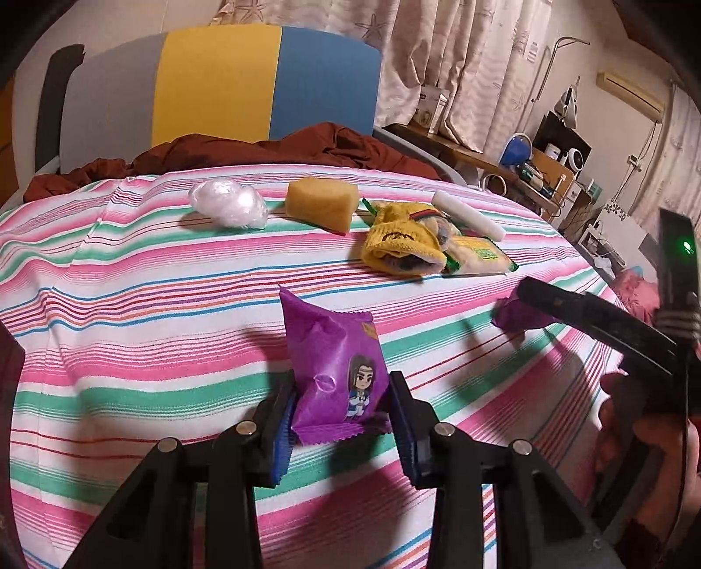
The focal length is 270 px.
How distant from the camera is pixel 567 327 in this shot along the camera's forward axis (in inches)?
8.87

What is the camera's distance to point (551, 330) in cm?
21.4

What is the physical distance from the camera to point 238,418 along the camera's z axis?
0.344 ft

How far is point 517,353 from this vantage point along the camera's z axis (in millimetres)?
177

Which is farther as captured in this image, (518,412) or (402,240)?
(402,240)

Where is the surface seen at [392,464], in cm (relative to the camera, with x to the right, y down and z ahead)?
(2.2, 7.2, 10.6)

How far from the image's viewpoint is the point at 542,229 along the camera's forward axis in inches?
18.65

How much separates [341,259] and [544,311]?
153mm

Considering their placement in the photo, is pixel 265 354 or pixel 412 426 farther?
pixel 265 354

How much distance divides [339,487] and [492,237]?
0.982 ft

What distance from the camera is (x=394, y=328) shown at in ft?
0.550

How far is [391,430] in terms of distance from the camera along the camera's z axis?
0.114m

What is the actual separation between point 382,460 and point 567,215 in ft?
8.318

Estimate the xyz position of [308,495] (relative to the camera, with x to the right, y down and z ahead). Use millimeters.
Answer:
(-15, 76, 89)

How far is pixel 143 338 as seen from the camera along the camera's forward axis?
0.379 ft

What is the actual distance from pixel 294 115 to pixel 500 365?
0.870 m

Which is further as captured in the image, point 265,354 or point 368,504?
point 265,354

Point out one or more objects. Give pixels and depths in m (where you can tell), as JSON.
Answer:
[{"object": "striped tablecloth", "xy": [132, 307], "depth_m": 0.126}, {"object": "purple snack packet", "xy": [335, 372], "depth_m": 0.098}, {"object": "green-edged cracker pack", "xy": [478, 258], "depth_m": 0.231}, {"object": "white roll", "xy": [467, 217], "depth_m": 0.276}, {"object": "yellow sponge", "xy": [322, 204], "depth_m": 0.215}, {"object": "crumpled clear plastic ball", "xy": [228, 204]}]
